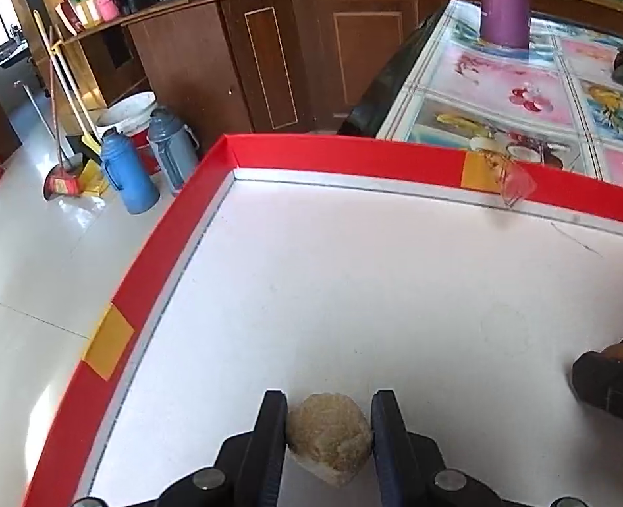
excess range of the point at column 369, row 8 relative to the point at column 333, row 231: 94.6 cm.
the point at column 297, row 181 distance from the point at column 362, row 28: 123.1 cm.
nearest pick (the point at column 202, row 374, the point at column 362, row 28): The point at column 202, row 374.
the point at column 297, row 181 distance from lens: 21.6 cm.
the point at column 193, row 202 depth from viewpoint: 18.7 cm.
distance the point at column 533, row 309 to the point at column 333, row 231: 9.7 cm.
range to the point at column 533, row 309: 15.1 cm.
